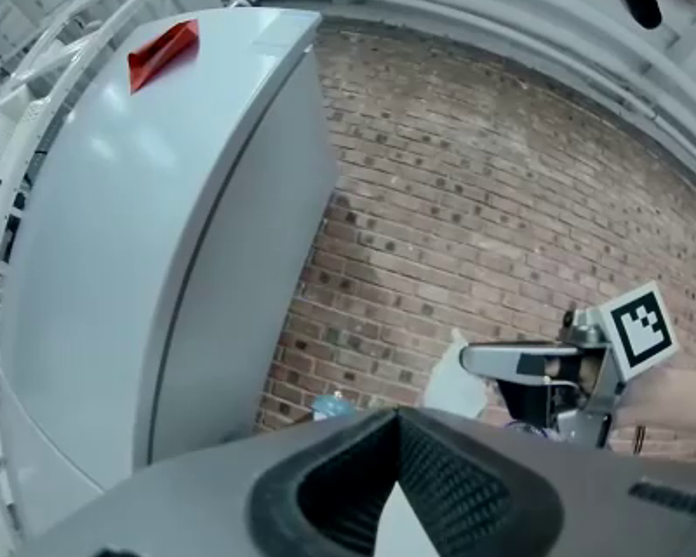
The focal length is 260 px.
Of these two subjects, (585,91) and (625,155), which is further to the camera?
(585,91)

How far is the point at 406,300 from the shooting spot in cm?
85.7

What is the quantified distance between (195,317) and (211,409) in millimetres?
243

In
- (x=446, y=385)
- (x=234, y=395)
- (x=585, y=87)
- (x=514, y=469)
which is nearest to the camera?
(x=514, y=469)

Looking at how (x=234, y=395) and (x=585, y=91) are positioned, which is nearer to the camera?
(x=234, y=395)

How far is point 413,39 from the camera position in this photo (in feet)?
3.434

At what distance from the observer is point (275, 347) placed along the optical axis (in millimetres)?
810

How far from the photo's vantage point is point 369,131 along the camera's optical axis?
96.8 centimetres

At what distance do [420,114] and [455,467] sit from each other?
119.1cm

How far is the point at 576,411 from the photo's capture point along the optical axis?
170 millimetres

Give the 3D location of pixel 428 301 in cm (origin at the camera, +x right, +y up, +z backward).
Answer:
(26.9, -7.9, -84.7)

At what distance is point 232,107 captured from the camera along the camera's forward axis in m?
0.329

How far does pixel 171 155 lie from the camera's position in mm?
326

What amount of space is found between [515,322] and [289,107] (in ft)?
3.010

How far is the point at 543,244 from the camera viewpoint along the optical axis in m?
0.825

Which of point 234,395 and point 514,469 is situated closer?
point 514,469

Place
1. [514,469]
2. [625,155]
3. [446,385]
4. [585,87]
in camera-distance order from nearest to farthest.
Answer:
[514,469]
[446,385]
[625,155]
[585,87]

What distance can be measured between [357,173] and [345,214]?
0.568ft

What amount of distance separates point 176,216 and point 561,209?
1.209 metres

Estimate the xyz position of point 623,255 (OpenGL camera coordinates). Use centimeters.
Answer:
(118.7, 11.2, -77.3)

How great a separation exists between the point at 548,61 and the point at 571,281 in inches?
48.28

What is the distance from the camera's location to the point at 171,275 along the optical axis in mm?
314

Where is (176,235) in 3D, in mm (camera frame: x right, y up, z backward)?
(-215, 53, -308)
